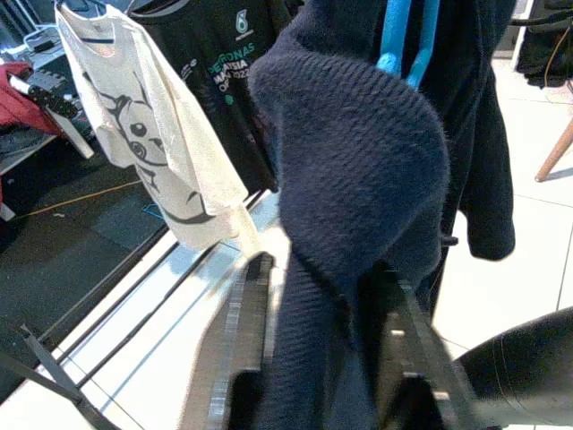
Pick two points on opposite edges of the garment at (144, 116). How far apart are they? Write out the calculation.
Real span ~ 53.5 cm
Opposite edges: (89, 19), (216, 241)
Apparent span = sqrt((216 - 89)**2 + (241 - 19)**2) = 256 px
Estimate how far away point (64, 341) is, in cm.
102.9
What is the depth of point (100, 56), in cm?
63.7
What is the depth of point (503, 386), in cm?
36.7
